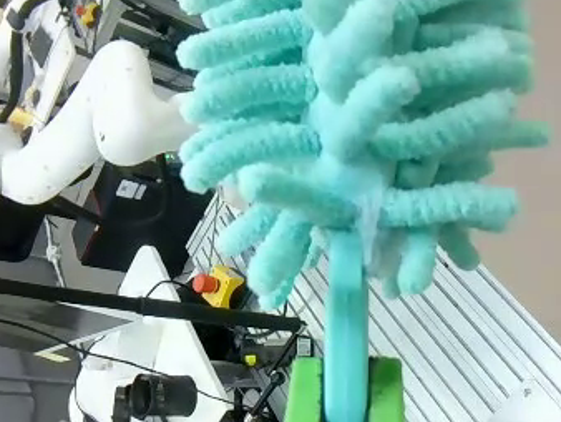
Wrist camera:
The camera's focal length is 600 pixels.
Looking at this photo, is point 47,387 or the teal fluffy duster @ 364,57 farther from where the picture was taken?
Point 47,387.
Along the viewing direction, how far away is point 508,416 in metres? Roughly is fine.
0.7 metres.
Which one's nearer, point 244,100 or point 176,216?
Point 244,100.
Estimate the camera's range to point 145,19. (in metres) Roughly is fine.
2.8 metres.
